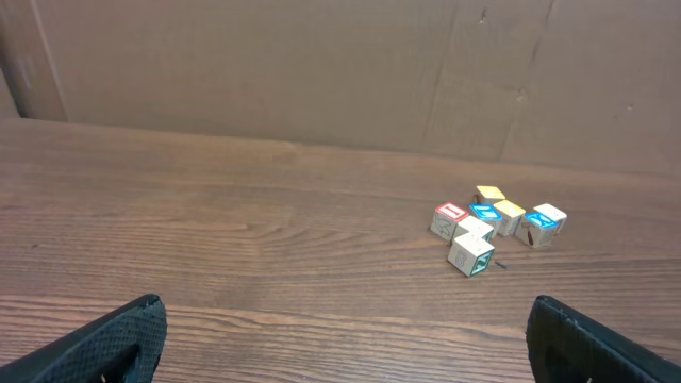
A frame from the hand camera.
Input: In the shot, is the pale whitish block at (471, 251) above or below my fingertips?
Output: Above.
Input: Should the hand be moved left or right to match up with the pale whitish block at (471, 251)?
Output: Right.
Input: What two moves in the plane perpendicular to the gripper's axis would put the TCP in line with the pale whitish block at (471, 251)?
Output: Right by 13 centimetres, down by 13 centimetres.
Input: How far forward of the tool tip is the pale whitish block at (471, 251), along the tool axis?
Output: 22 centimetres.
